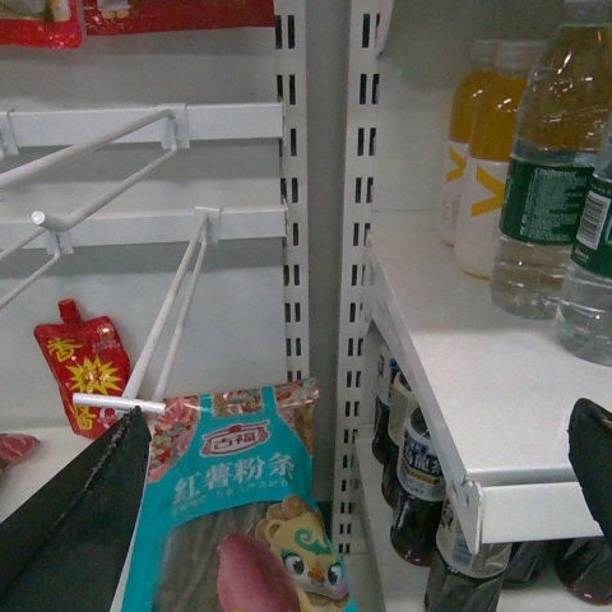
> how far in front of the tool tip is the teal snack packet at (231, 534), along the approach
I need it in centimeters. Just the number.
21.7
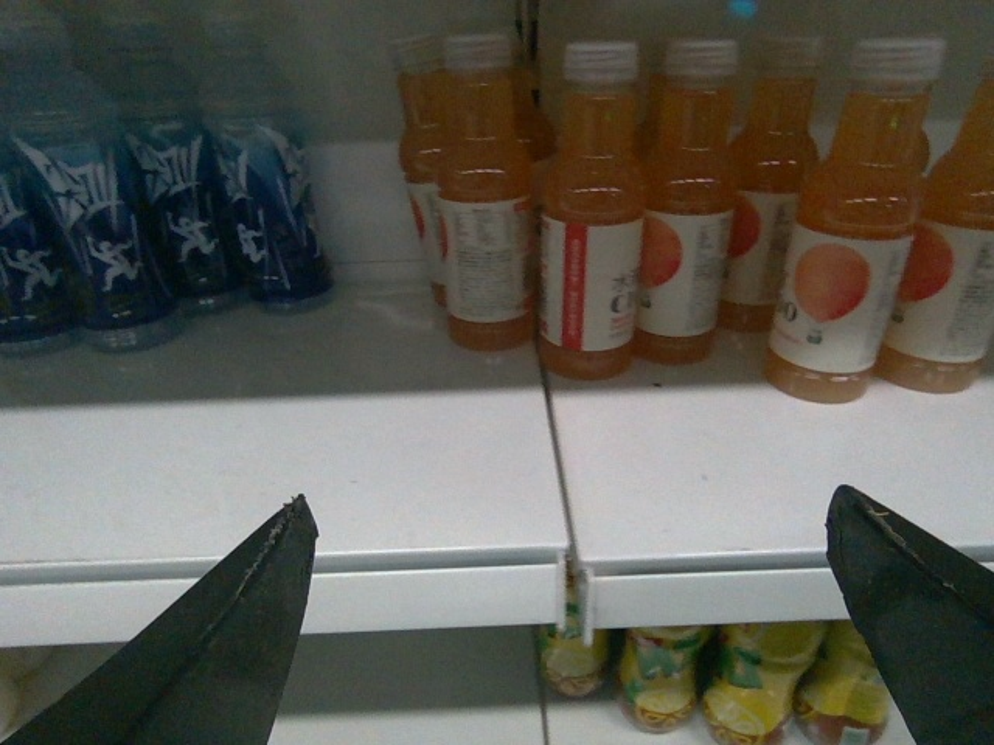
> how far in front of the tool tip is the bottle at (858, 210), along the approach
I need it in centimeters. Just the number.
25.8
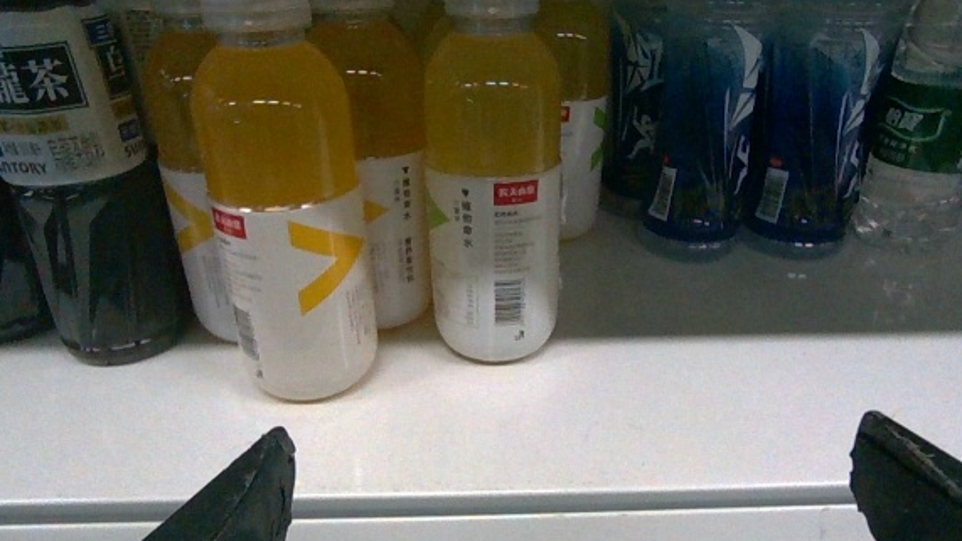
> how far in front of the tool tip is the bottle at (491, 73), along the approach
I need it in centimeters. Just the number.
22.1
